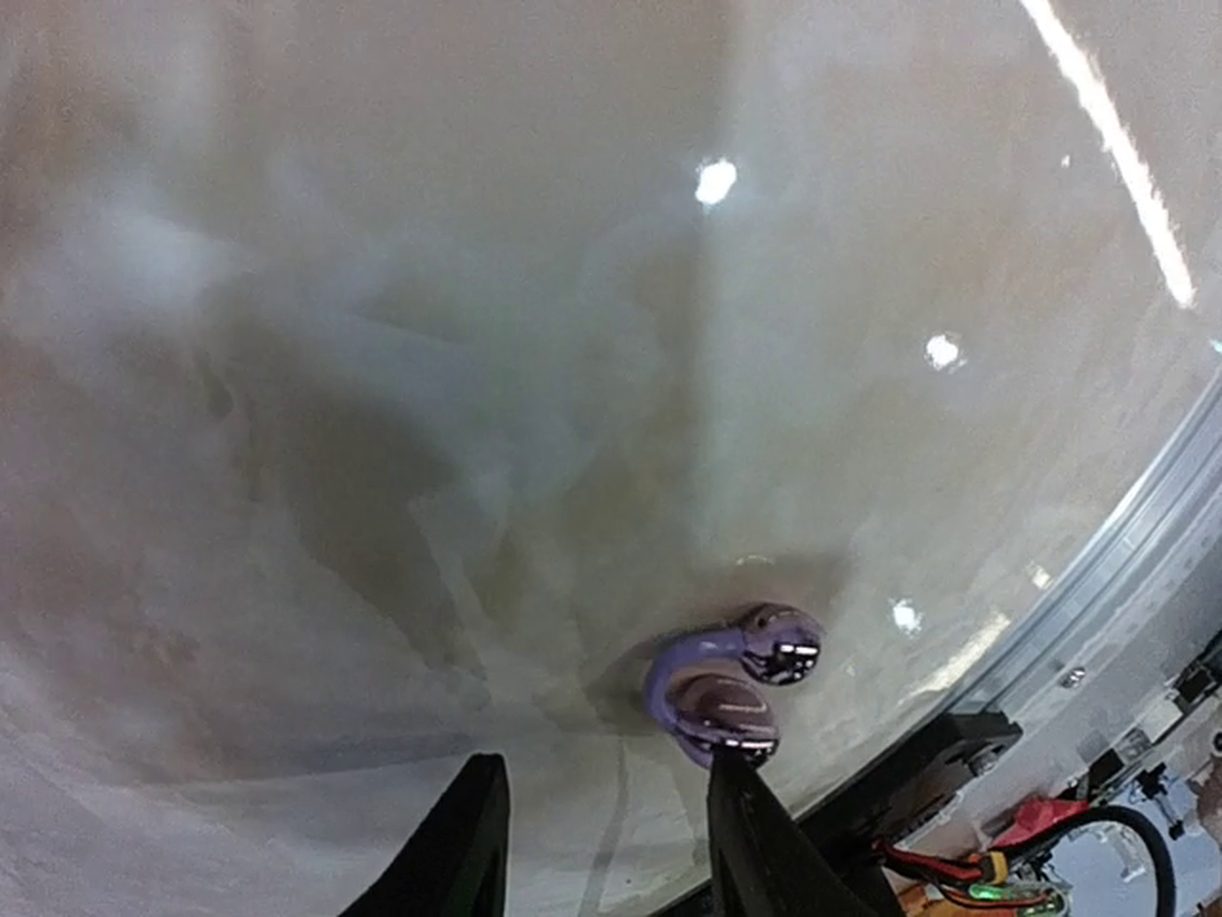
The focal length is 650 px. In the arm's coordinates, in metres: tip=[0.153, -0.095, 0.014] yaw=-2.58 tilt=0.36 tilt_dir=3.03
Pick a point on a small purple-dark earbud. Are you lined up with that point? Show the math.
Small purple-dark earbud: pixel (711, 711)
Spot straight below the gripper: (586, 719)
Offset right in the picture ≈ 0.018 m
Offset up in the picture ≈ 0.009 m
Picture right, in the arm's axes = (cos(yaw), sin(yaw)) = (cos(-2.58), sin(-2.58)) = (-0.846, -0.533)
Picture up, in the arm's axes = (-sin(yaw), cos(yaw)) = (0.533, -0.846)
Move = offset right * picture right + offset up * picture up = 0.018 * (-0.846, -0.533) + 0.009 * (0.533, -0.846) = (-0.010, -0.017) m
Target = tip + move = (0.153, -0.095) + (-0.010, -0.017) = (0.143, -0.112) m
Distance to move = sqrt((-0.010)^2 + (-0.017)^2) = 0.01972 m
Lined up (within 0.02 m)? 0.01972 < 0.02, so yes
